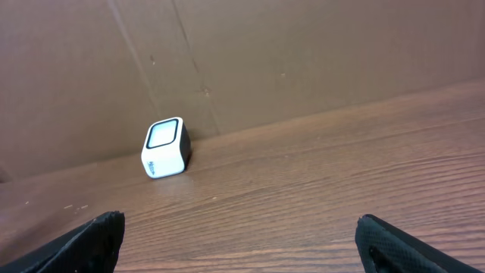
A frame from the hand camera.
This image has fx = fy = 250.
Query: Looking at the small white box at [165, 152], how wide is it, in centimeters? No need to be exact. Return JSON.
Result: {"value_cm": 11}
